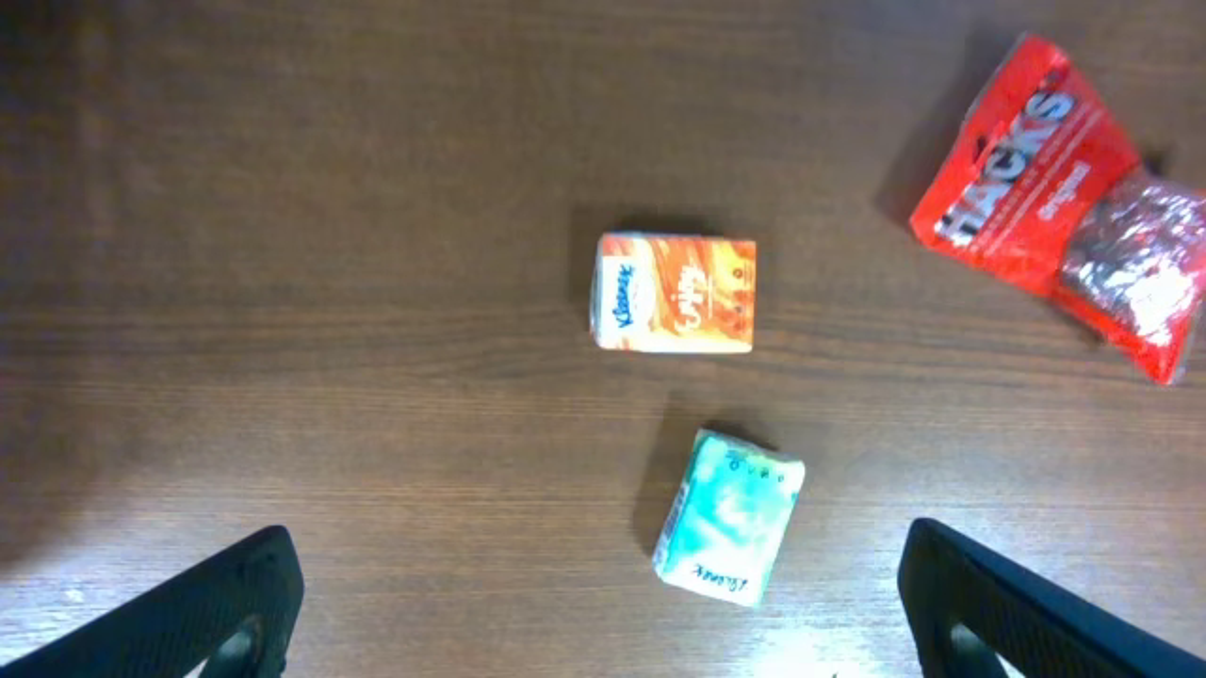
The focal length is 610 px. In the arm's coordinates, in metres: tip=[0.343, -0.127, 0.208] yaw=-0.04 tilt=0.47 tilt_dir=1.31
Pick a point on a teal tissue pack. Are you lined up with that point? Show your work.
Teal tissue pack: pixel (739, 492)
Going straight down, the gripper lands at: (554, 406)
Offset right in the picture ≈ 0.088 m
Offset up in the picture ≈ -0.039 m
Picture right, in the arm's axes = (cos(yaw), sin(yaw)) = (cos(-0.04), sin(-0.04)) = (0.999, -0.040)
Picture up, in the arm's axes = (-sin(yaw), cos(yaw)) = (0.040, 0.999)
Move = offset right × picture right + offset up × picture up = 0.088 × (0.999, -0.040) + (-0.039) × (0.040, 0.999) = (0.086, -0.042) m
Goal = tip + move = (0.343, -0.127) + (0.086, -0.042) = (0.429, -0.169) m
Distance to move = √(0.086² + (-0.042)²) = 0.096 m
Lined up (within 0.02 m)? 0.096 ≥ 0.02, so no
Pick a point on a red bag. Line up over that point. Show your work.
Red bag: pixel (1044, 208)
Going straight down, the gripper lands at: (554, 406)
Offset right in the picture ≈ 0.240 m
Offset up in the picture ≈ 0.101 m
Picture right, in the arm's axes = (cos(yaw), sin(yaw)) = (cos(-0.04), sin(-0.04)) = (0.999, -0.040)
Picture up, in the arm's axes = (-sin(yaw), cos(yaw)) = (0.040, 0.999)
Move = offset right × picture right + offset up × picture up = 0.240 × (0.999, -0.040) + 0.101 × (0.040, 0.999) = (0.244, 0.091) m
Goal = tip + move = (0.343, -0.127) + (0.244, 0.091) = (0.587, -0.036) m
Distance to move = √(0.244² + 0.091²) = 0.260 m
Already lined up (within 0.02 m)? 0.260 ≥ 0.02, so no
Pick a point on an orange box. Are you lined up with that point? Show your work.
Orange box: pixel (671, 292)
Going straight down, the gripper lands at: (554, 406)
Offset right in the picture ≈ 0.054 m
Offset up in the picture ≈ 0.056 m
Picture right, in the arm's axes = (cos(yaw), sin(yaw)) = (cos(-0.04), sin(-0.04)) = (0.999, -0.040)
Picture up, in the arm's axes = (-sin(yaw), cos(yaw)) = (0.040, 0.999)
Move = offset right × picture right + offset up × picture up = 0.054 × (0.999, -0.040) + 0.056 × (0.040, 0.999) = (0.056, 0.054) m
Goal = tip + move = (0.343, -0.127) + (0.056, 0.054) = (0.399, -0.073) m
Distance to move = √(0.056² + 0.054²) = 0.078 m
Lined up (within 0.02 m)? 0.078 ≥ 0.02, so no
